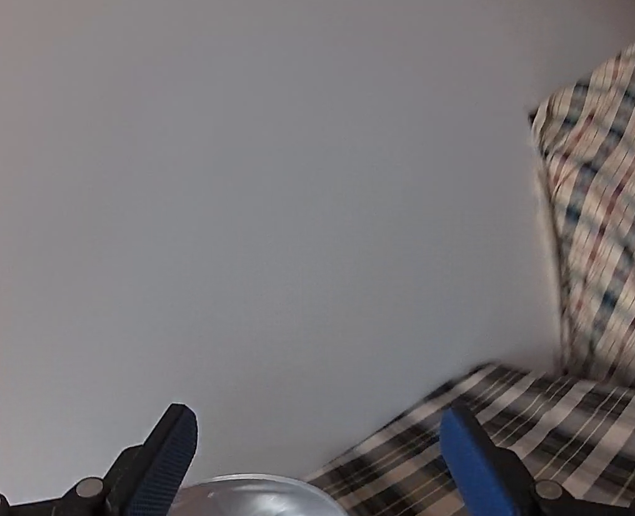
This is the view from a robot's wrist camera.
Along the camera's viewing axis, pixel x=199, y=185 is 33.6 cm out.
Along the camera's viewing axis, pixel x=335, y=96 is 39.1 cm out.
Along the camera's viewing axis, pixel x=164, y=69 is 32.7 cm out.
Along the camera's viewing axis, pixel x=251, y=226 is 35.0 cm out.
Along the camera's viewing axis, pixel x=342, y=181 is 38.6 cm out.
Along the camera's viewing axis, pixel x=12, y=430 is 24.9 cm out.
